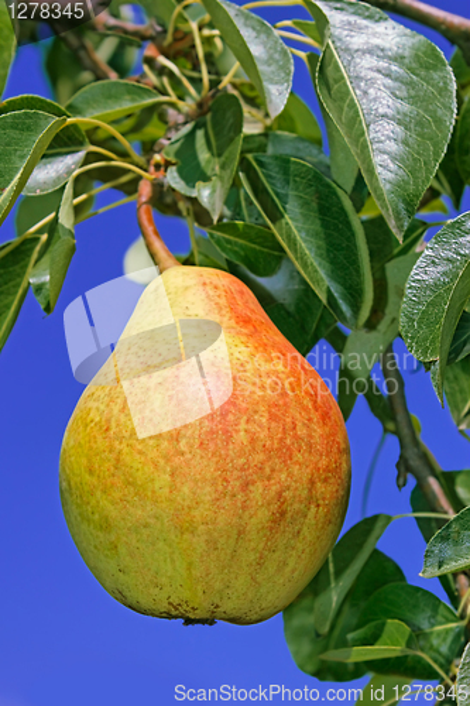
Measured across, the pear stem comes to 0.4 centimeters.
Width-wise, the yellow and red pear located at (x=205, y=459) comes in at 6.8 centimeters.
From one end to the other, the pear stem is roughly 2.6 centimeters.
Seen from the camera, the pear stem lies at a depth of 30.4 centimeters.
